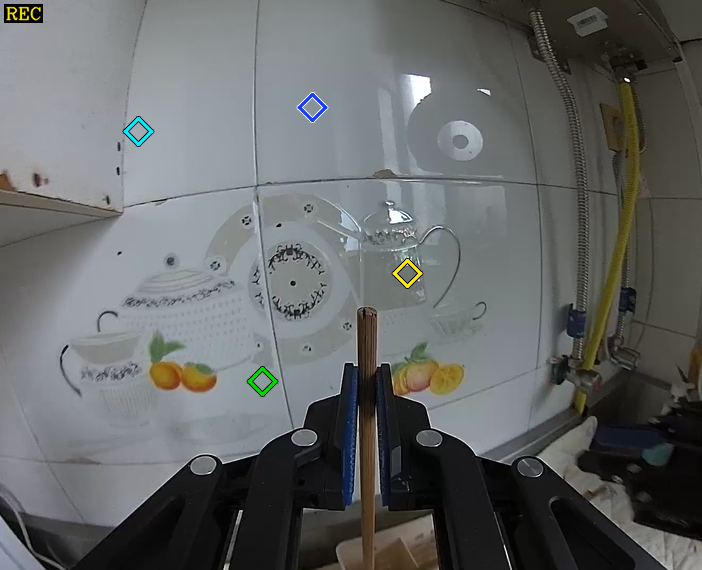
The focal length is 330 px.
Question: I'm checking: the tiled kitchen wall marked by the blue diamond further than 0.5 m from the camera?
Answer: no

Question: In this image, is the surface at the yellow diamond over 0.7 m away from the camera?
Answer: no

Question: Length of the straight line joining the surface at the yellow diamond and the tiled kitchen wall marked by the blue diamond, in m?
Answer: about 0.183 m

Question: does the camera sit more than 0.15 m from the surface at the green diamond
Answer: yes

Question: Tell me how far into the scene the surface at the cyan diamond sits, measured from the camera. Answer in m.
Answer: about 0.223 m

